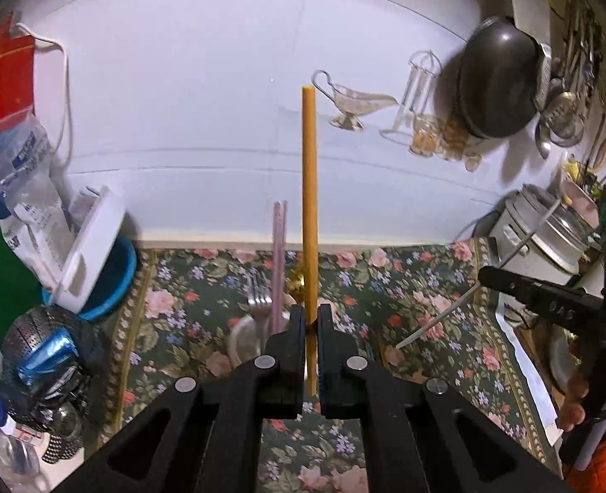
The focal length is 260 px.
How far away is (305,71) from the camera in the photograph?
27.9 cm

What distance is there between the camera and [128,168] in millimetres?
315

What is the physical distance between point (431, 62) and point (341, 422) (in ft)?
1.724

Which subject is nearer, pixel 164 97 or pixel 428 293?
pixel 164 97

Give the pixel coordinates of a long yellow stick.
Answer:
(310,212)

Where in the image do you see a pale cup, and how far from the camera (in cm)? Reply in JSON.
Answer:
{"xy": [245, 338], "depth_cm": 26.3}

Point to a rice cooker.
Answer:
(538, 237)

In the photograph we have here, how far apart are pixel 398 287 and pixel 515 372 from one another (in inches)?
13.22

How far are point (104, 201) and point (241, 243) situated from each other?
24.6 cm

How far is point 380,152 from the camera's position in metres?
0.380

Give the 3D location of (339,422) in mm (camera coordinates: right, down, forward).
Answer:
(45, 228, 274)

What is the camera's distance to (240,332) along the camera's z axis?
260mm

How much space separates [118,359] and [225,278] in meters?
0.225

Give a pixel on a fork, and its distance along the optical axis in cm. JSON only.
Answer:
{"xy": [258, 300], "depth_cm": 27.6}

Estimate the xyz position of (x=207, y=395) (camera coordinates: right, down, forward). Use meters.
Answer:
(-0.030, 0.046, 0.066)

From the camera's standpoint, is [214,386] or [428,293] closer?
[214,386]

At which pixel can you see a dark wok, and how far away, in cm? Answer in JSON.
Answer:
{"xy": [500, 78], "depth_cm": 22.2}

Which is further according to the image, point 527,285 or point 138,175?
point 138,175

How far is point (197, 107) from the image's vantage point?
28.5cm

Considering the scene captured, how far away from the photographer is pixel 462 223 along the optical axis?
528 millimetres

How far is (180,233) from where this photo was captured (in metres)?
0.417

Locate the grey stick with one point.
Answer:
(435, 320)

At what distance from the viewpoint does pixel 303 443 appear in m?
0.247
